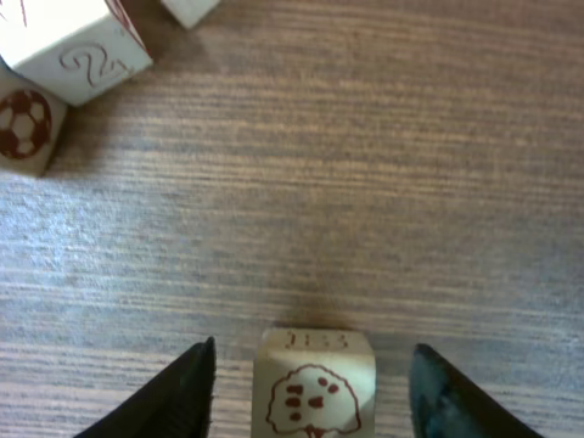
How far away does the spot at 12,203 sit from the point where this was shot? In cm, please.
I'd say 13.8 cm.
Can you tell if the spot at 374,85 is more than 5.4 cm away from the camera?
Yes
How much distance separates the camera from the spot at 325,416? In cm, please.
9.7 cm or so.
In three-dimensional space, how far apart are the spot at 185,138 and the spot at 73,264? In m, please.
Somewhere around 0.057 m.
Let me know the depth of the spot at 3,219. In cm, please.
The camera is 13.8 cm from the spot at 3,219.
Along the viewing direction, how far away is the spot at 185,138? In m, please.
Depth: 0.137 m.
